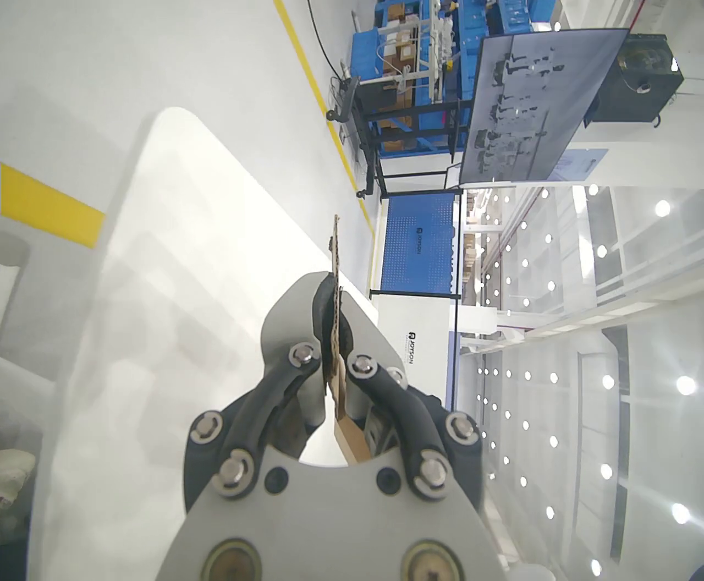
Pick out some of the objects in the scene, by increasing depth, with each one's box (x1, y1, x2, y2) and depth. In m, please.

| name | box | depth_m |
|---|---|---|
| large monitor screen | [460, 29, 628, 184] | 1.681 |
| black metal stand | [326, 77, 472, 201] | 2.170 |
| blue pegboard panel | [350, 28, 383, 80] | 2.291 |
| brown cardboard box | [378, 116, 413, 128] | 2.499 |
| brown cardboard box | [397, 43, 416, 65] | 2.511 |
| brown cardboard box | [394, 30, 414, 47] | 2.526 |
| brown cardboard box | [388, 3, 405, 21] | 2.990 |
| brown cardboard box | [383, 140, 404, 151] | 3.006 |
| blue pegboard panel | [381, 194, 455, 293] | 3.735 |

